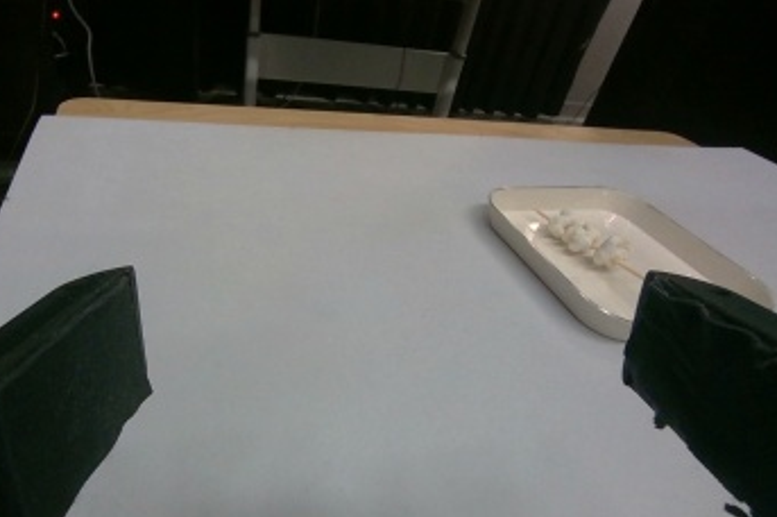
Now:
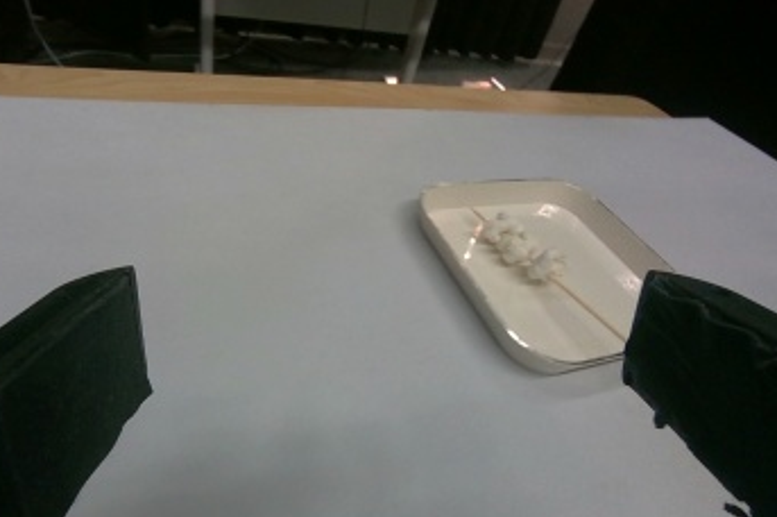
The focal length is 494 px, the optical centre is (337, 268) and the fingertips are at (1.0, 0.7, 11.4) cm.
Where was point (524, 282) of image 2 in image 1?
[590, 268]
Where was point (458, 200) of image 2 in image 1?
[522, 202]
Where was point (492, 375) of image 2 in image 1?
[571, 340]
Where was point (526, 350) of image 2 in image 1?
[607, 316]
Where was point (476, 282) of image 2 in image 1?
[551, 263]
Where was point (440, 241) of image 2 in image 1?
[512, 231]
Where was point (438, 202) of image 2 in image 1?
[505, 202]
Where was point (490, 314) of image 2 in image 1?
[566, 289]
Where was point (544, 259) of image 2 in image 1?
[609, 245]
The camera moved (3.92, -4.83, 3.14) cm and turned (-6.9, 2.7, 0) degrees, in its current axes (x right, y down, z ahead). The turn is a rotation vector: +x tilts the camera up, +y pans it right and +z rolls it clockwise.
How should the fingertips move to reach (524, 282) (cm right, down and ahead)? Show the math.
Match in image 1: (590, 268)
Lens distortion: small
With the camera's turn undone = (590, 268) rotated by (6.9, -2.7, 0) degrees = (563, 209)
Disparity in y = 209 - 282 = -73 px
Pixels from centre = 209 - 268 = -59 px
Depth = (focal length × move down - pixels from centre × move ahead) / disparity = (494 × (-4.83) - (-59) × 3.14) / (-73) = (-2386.02 - (-185.26)) / (-73) = -2200.76 / (-73) = 30.1 cm
Right of the camera = (x - centre x) × depth / focal length = (524 - 337) × 30.1 / 494 = 11.4 cm
Down from the camera = (y - centre y) × depth / focal length = (282 - 268) × 30.1 / 494 = 0.9 cm
Offset = (right, down, depth) - fingertips = (11.4, 0.9, 30.1) - (1.0, 0.7, 11.4) = (10.4, 0.2, 18.7) cm
Between the fingers? no
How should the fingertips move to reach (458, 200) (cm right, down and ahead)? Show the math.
Match in image 1: (522, 202)
Lens distortion: small
With the camera's turn undone = (522, 202) rotated by (6.9, -2.7, 0) degrees = (500, 142)
Disparity in y = 142 - 200 = -58 px
Pixels from centre = 142 - 268 = -126 px
Depth = (focal length × move down - pixels from centre × move ahead) / disparity = (494 × (-4.83) - (-126) × 3.14) / (-58) = (-2386.02 - (-395.64)) / (-58) = -1990.38 / (-58) = 34.3 cm
Right of the camera = (x - centre x) × depth / focal length = (458 - 337) × 34.3 / 494 = 8.4 cm
Down from the camera = (y - centre y) × depth / focal length = (200 - 268) × 34.3 / 494 = -4.7 cm
Offset = (right, down, depth) - fingertips = (8.4, -4.7, 34.3) - (1.0, 0.7, 11.4) = (7.4, -5.4, 22.9) cm
Between the fingers? no
